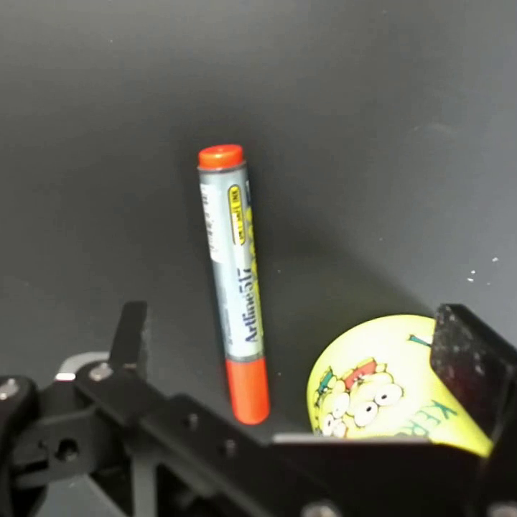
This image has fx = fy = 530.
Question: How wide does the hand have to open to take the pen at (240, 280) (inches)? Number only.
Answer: 0.7

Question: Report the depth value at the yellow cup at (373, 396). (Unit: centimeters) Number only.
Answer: 20.2

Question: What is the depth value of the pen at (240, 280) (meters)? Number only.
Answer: 0.219

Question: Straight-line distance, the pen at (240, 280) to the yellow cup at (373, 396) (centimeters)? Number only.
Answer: 6.8

